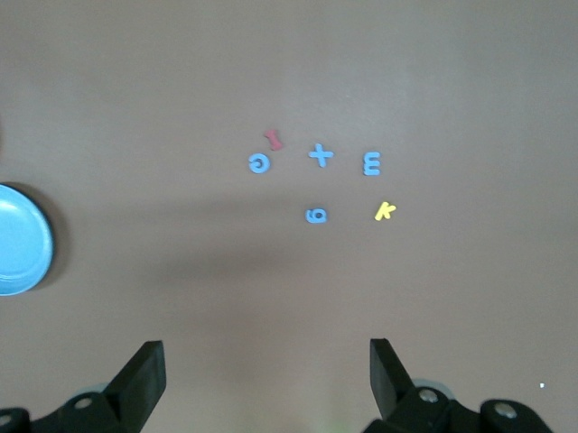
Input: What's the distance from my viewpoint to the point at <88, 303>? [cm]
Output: 63.5 cm or so.
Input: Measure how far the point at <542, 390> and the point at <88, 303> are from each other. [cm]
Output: ~84.3 cm
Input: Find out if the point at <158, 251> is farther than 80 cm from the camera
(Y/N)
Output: N
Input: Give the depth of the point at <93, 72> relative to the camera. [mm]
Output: 562 mm, roughly.
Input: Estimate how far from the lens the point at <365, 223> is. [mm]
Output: 589 mm.
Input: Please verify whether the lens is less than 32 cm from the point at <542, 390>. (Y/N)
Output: N
